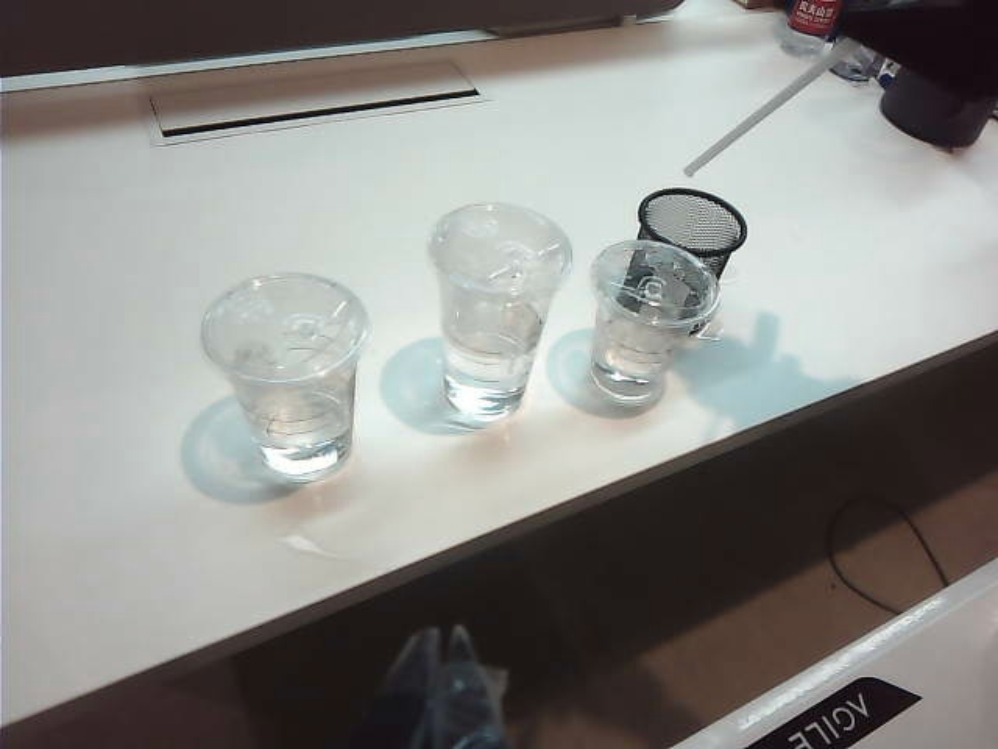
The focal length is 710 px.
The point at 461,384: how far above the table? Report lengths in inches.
about 1.5 in
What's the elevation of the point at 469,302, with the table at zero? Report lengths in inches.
about 5.0 in
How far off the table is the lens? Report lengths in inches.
about 17.1 in
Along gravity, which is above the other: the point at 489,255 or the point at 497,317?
the point at 489,255
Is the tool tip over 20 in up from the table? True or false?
false
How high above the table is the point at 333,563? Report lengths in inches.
about 0.0 in
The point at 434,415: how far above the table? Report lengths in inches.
about 0.0 in
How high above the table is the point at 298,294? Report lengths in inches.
about 5.0 in
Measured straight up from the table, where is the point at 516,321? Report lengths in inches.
about 4.4 in
